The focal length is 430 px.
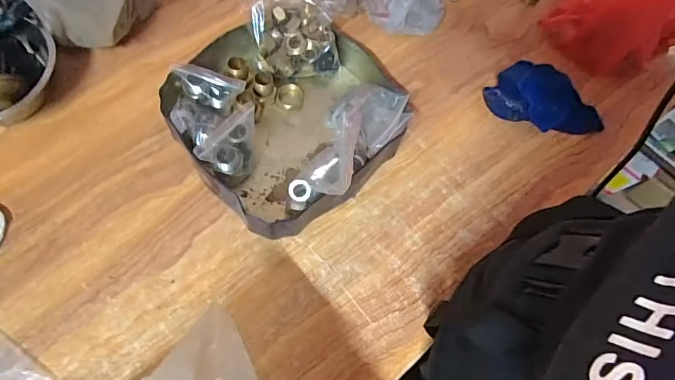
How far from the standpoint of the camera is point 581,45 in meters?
0.640

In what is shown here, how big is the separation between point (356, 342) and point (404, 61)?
1.275 ft

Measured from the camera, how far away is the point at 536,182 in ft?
1.898

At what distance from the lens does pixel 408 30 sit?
2.085ft

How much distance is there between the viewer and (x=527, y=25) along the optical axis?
675mm

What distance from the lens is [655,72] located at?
660 mm

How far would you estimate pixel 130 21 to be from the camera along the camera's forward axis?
1.884ft

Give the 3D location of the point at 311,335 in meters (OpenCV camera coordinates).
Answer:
(-0.030, 0.161, 0.476)

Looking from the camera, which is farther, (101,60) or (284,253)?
(101,60)

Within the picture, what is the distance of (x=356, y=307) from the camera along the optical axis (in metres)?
0.491

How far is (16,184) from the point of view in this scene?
0.512 metres

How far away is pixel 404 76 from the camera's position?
0.615 metres

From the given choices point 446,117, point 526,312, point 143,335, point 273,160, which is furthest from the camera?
point 446,117

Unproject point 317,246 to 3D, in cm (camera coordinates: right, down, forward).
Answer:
(-2.5, 6.7, 51.3)

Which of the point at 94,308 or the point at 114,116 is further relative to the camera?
the point at 114,116

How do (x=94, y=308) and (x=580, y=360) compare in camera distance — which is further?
(x=94, y=308)

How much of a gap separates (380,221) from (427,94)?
20.3cm

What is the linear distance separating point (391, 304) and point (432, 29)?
1.328ft

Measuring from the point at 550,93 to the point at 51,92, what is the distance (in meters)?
0.665

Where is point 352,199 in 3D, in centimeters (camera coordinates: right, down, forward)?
(1.8, 1.2, 54.1)

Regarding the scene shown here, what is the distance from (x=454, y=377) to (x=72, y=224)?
1.467 feet

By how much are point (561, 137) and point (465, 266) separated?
0.772ft

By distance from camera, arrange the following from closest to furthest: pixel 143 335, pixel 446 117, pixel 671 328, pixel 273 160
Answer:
pixel 671 328
pixel 143 335
pixel 273 160
pixel 446 117
